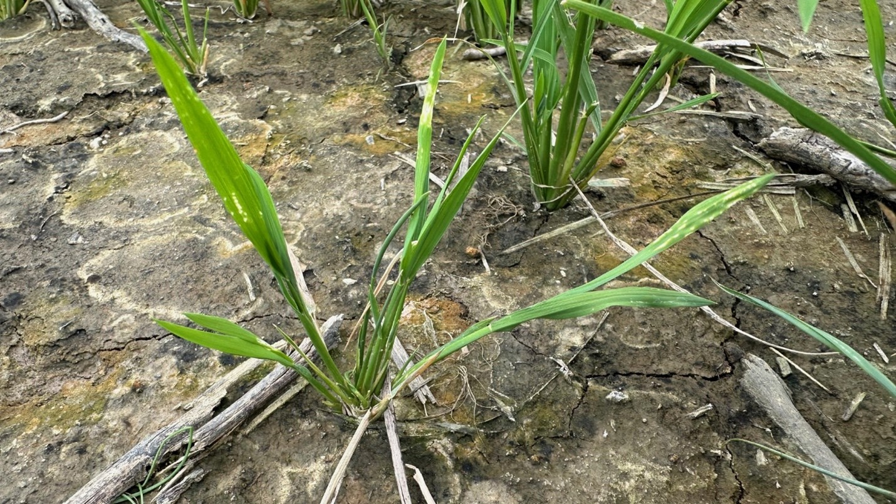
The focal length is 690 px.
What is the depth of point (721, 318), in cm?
37.0
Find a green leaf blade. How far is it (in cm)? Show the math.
Pixel: (683, 227)
Edges: (573, 291), (771, 173)
Size in the image = √((771 − 573)² + (291 − 173)²) = 230 px
Actual size ≈ 8.1 cm
Distance = focal length × actual size ÷ size in the image = 690 × 8.1 ÷ 230 = 24.3 cm
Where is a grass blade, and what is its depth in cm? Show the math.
Pixel: (237, 191)
Edges: (143, 29), (341, 382)
Size in the image = √((341 − 143)² + (382 − 29)²) = 405 px
Actual size ≈ 13.4 cm
Distance = focal length × actual size ÷ size in the image = 690 × 13.4 ÷ 405 = 22.8 cm
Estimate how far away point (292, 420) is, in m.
0.333
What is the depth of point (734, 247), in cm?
41.5
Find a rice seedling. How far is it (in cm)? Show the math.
Pixel: (410, 259)
Edges: (158, 322), (705, 299)
Size in the image = √((705 − 158)² + (322 − 299)²) = 547 px
Actual size ≈ 21.6 cm
Distance = focal length × actual size ÷ size in the image = 690 × 21.6 ÷ 547 = 27.2 cm
